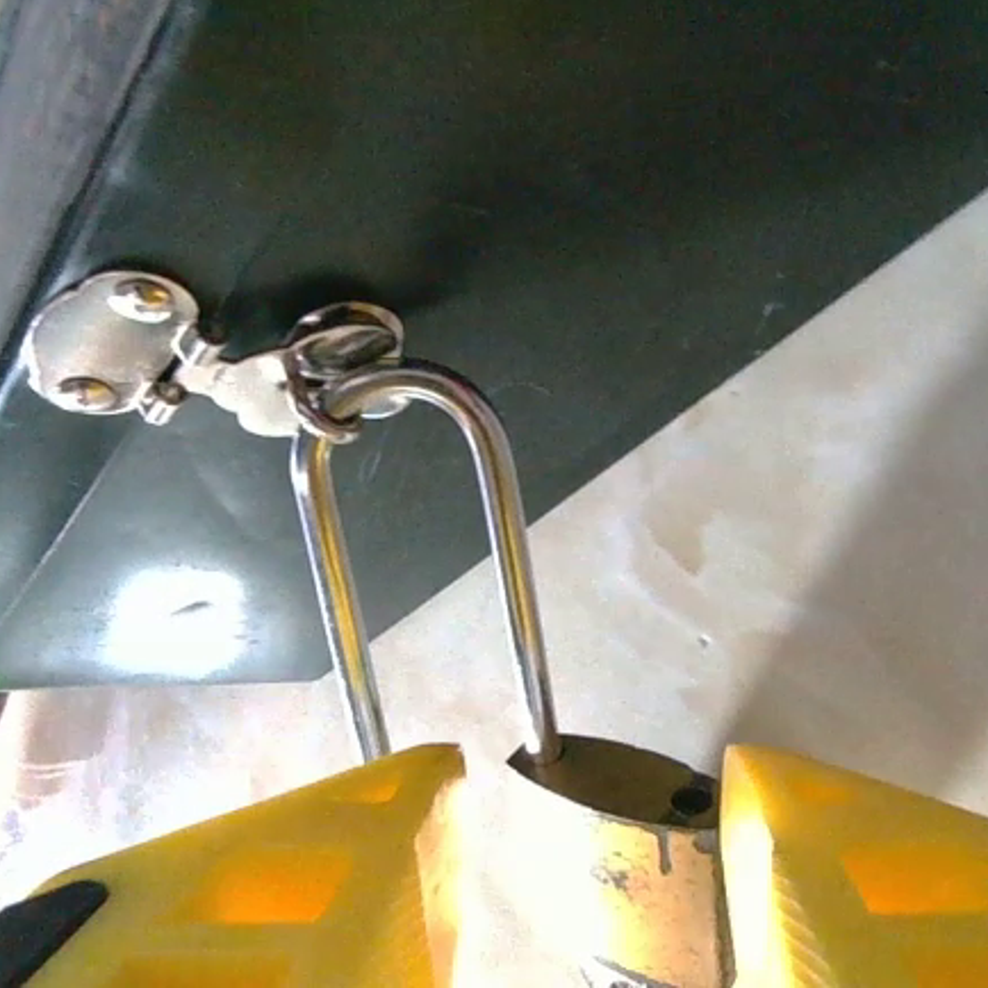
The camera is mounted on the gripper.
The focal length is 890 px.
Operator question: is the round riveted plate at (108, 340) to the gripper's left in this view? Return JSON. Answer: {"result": true}
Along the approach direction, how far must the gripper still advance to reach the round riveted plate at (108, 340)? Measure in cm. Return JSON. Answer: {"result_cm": 1.1}
